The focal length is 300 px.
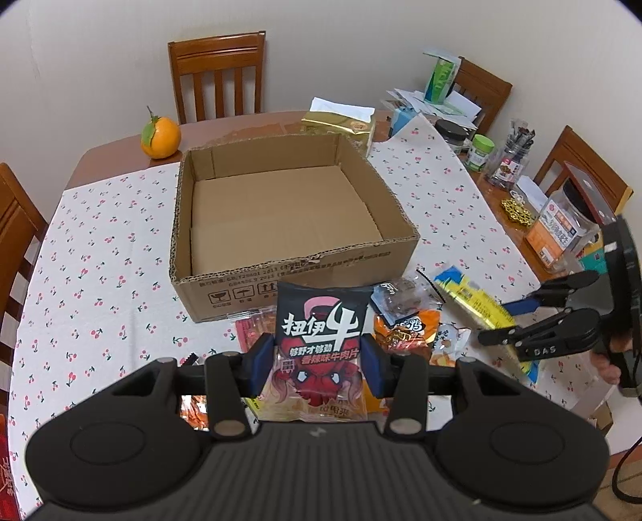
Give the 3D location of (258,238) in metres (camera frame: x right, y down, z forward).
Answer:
(-0.075, -0.039, 0.368)

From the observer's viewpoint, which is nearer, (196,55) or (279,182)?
(279,182)

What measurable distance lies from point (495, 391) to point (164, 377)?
10.4 cm

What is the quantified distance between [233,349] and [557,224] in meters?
0.51

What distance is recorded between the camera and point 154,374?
0.08m

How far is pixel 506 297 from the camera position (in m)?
0.37

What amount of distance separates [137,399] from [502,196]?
0.67m

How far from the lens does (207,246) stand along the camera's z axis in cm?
35.1

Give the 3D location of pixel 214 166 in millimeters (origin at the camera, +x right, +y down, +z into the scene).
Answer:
(-160, -160, 425)

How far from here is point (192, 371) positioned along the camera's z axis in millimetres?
95

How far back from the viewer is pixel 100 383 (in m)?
0.24

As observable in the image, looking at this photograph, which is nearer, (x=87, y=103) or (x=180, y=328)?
(x=180, y=328)

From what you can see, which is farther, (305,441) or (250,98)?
(250,98)

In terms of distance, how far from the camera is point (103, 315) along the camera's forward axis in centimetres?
29.1

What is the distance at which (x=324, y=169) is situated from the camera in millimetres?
482

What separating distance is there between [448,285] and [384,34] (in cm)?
133.7

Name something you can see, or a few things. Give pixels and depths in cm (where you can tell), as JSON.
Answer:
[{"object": "black-and-red beef jerky packet", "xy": [321, 345], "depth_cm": 14.5}, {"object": "cardboard box", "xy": [297, 277]}]

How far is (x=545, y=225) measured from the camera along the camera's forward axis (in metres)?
0.40
